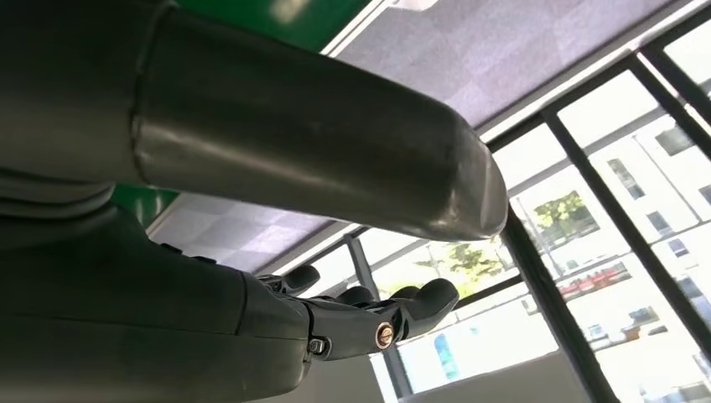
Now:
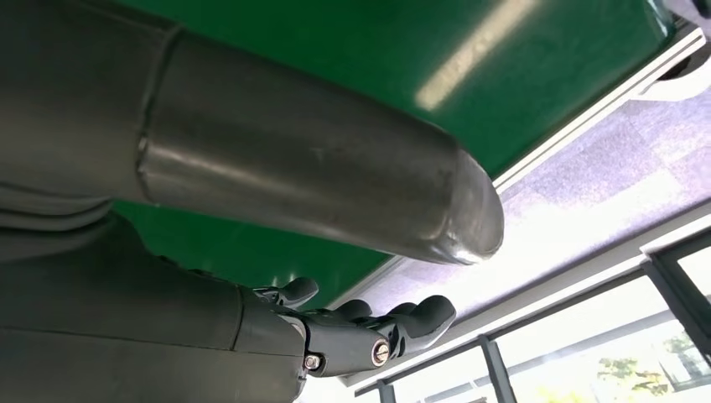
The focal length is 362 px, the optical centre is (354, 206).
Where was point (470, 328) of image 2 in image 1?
[337, 229]
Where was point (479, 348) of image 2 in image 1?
[345, 246]
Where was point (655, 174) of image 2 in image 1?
[467, 86]
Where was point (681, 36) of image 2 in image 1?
out of view
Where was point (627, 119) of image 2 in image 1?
[442, 36]
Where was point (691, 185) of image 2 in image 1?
[493, 96]
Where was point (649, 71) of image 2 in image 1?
out of view
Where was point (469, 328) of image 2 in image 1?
[335, 230]
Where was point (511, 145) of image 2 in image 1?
[309, 36]
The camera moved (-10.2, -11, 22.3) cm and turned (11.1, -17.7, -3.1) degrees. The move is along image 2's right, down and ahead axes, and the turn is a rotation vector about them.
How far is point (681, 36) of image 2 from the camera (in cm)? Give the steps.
Match in image 1: out of view, so can't triangulate
Estimated depth ≈ 51.0 cm
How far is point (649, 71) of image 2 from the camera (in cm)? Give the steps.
Match in image 1: out of view, so can't triangulate
Estimated depth ≈ 54.5 cm
